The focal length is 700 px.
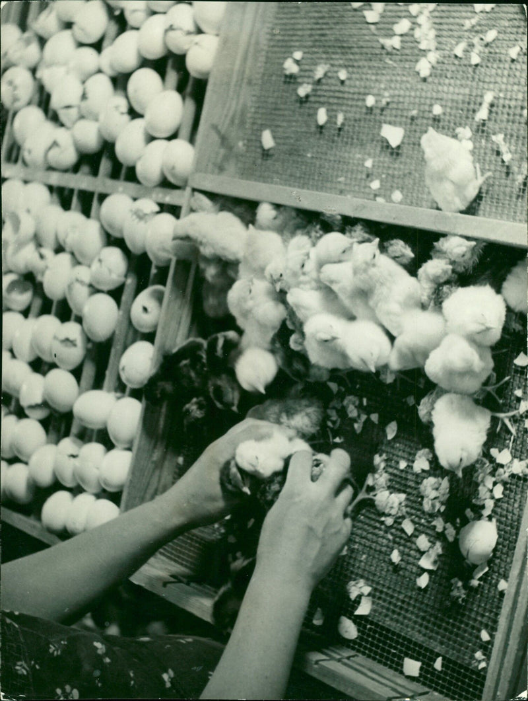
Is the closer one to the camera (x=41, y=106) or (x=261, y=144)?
(x=261, y=144)

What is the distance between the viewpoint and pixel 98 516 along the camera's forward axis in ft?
3.41

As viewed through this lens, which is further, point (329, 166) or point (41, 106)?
point (41, 106)

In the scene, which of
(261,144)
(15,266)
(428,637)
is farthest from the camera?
(15,266)

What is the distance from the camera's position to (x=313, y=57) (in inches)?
38.0

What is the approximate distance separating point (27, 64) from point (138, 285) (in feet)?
1.42

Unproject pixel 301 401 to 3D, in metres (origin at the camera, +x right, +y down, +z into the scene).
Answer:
(0.05, 0.07, 0.91)

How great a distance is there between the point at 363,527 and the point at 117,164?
2.29ft

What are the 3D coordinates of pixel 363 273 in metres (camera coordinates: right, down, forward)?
(0.12, -0.09, 0.82)

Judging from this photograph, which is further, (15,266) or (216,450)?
(15,266)

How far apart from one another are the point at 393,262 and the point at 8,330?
69cm

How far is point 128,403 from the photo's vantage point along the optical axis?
1044 millimetres

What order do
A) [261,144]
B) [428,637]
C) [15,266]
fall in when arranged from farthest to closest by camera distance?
[15,266], [261,144], [428,637]

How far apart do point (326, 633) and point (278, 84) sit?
2.44ft

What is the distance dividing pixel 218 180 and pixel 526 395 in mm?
491

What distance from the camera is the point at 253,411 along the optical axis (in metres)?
0.91

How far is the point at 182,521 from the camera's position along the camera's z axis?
92 centimetres

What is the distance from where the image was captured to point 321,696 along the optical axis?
2.83ft

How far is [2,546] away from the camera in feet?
3.68

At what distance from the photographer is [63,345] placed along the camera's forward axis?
111 centimetres

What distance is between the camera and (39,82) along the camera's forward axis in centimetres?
119

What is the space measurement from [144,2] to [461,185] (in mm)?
574

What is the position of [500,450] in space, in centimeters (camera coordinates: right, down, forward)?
(27, 11, 81)
